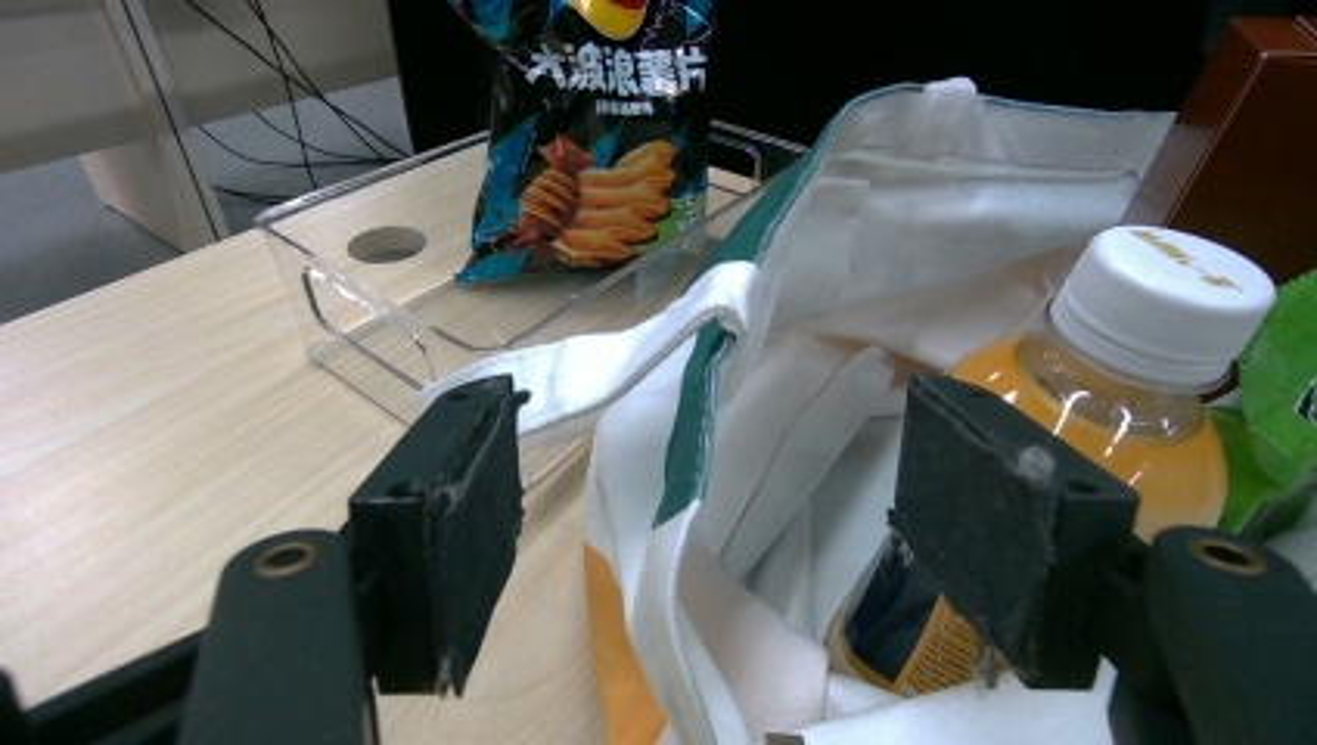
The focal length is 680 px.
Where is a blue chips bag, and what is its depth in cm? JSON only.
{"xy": [601, 141], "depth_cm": 33.8}
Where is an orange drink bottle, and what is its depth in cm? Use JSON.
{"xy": [1119, 374], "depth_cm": 12.2}
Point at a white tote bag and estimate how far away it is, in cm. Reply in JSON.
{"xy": [809, 358], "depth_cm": 33.5}
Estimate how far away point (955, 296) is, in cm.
31.5
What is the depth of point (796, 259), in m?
0.28
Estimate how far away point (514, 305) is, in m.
0.39
